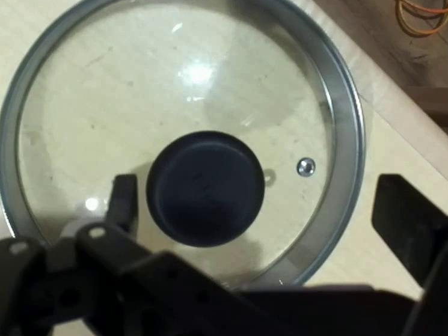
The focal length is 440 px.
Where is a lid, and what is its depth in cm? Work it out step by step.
Pixel: (185, 58)
Opposite edges: (12, 80), (363, 160)
Apparent span = √((363 - 12)² + (160 - 80)²) = 360 px
Physical span ≈ 21.7 cm
Depth = focal length × physical span / apparent span = 440 × 21.7 / 360 = 26.5 cm
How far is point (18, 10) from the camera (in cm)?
25.7
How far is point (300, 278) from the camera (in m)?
0.279
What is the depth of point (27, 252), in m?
0.104
